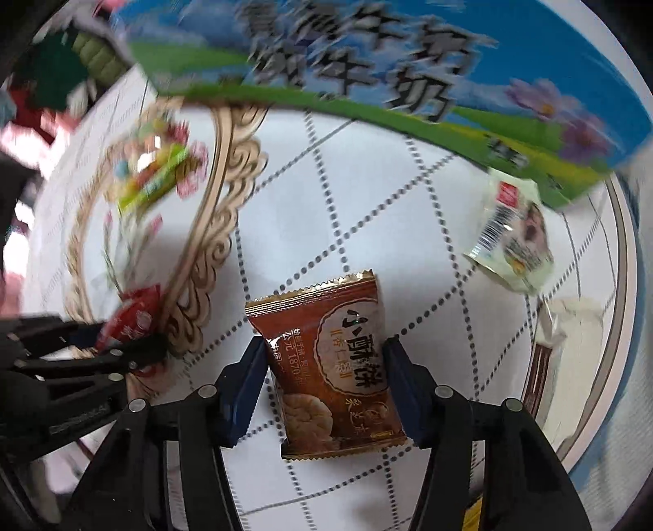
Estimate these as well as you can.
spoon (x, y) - no spoon visible
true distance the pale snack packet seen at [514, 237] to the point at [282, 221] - 0.13 m
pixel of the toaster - not in view
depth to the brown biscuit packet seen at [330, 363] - 0.10 m
